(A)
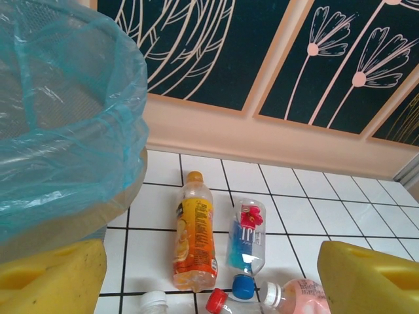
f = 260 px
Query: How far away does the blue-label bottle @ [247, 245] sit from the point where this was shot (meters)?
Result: about 0.394 metres
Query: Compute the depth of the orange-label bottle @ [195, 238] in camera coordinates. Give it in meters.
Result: about 0.366 metres
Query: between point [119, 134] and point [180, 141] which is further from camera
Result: point [180, 141]
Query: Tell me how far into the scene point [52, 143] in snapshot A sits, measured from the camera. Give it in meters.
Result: about 0.120 metres
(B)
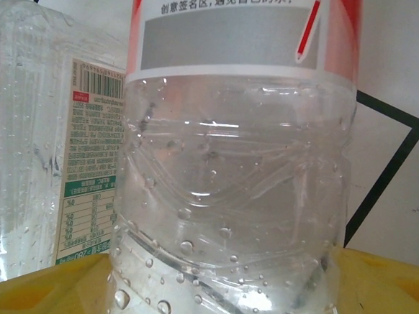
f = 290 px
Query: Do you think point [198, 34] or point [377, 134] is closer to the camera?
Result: point [198, 34]
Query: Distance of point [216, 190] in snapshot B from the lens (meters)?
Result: about 0.082 metres
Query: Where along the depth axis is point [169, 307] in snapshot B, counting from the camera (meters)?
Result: about 0.084 metres
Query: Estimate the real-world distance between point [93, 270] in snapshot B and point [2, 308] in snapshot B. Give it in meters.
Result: about 0.022 metres
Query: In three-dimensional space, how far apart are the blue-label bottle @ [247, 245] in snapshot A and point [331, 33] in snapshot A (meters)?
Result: about 0.424 metres
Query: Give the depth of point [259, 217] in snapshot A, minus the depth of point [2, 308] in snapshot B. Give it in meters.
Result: 0.372 metres
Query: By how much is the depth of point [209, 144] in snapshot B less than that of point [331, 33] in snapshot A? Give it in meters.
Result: 0.411 metres
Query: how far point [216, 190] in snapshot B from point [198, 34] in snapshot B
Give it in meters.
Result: about 0.043 metres
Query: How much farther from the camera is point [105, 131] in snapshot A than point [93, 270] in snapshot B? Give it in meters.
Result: 0.063 metres
